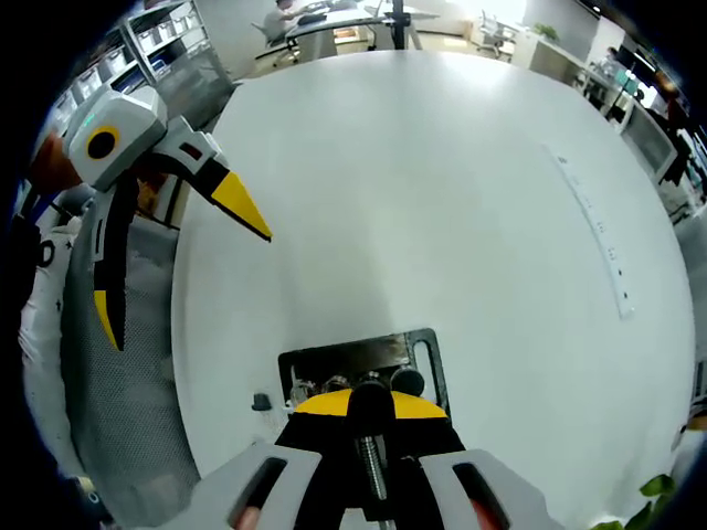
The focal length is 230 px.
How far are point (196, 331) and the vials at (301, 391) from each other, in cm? 16.1
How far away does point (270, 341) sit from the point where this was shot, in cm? 20.0
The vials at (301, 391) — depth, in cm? 13.9
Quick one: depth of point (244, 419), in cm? 17.9
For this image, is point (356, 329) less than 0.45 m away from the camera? yes
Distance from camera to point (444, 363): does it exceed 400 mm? no
